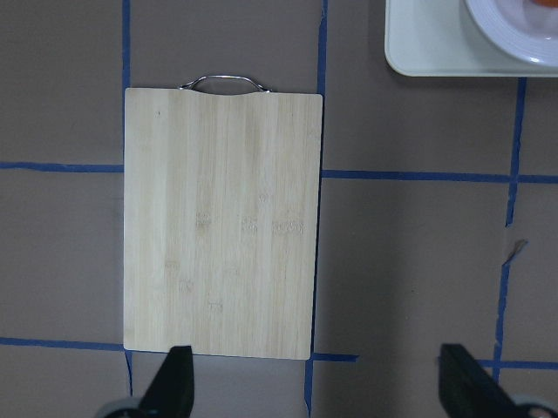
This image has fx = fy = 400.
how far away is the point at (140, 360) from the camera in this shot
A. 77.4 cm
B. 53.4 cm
B
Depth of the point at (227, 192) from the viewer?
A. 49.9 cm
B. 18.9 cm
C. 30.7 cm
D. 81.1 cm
A
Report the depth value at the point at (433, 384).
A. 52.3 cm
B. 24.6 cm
A
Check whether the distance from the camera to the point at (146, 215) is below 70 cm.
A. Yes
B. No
A
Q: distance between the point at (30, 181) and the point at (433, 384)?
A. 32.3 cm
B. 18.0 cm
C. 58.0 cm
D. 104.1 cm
C
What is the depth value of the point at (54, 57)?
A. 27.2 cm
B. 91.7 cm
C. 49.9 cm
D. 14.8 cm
C
